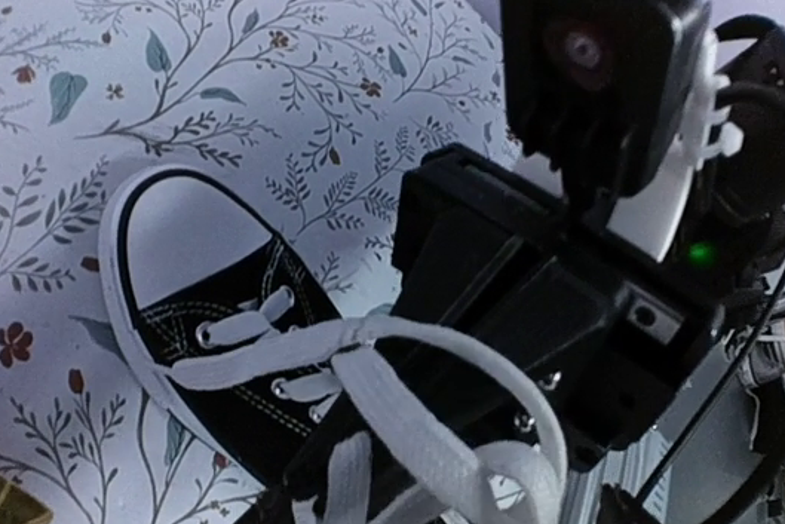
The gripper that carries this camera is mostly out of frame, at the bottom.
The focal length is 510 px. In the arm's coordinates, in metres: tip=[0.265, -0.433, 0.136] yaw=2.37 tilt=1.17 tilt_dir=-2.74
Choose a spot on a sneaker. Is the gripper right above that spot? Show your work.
Sneaker: at (248, 322)
Going straight down, the gripper lands at: (445, 516)
Error right in the image ≈ -0.017 m
Error up in the image ≈ 0.068 m
Image right, in the arm's axes = (cos(yaw), sin(yaw)) = (cos(2.37), sin(2.37)) = (-0.717, 0.697)
Image up, in the arm's axes = (-sin(yaw), cos(yaw)) = (-0.697, -0.717)
Move = error right × image right + error up × image up = -0.017 × (-0.717, 0.697) + 0.068 × (-0.697, -0.717) = (-0.035, -0.061) m
Goal = tip + move = (0.265, -0.433) + (-0.035, -0.061) = (0.230, -0.494) m
Length of the move = √((-0.035)² + (-0.061)²) = 0.070 m
Lined up (within 0.02 m)? 0.070 ≥ 0.02, so no
